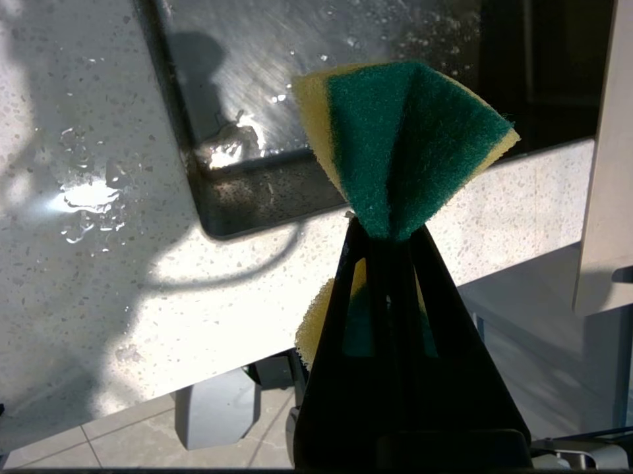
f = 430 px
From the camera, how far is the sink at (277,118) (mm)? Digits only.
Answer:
507
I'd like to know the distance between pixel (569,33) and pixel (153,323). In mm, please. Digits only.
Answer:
587
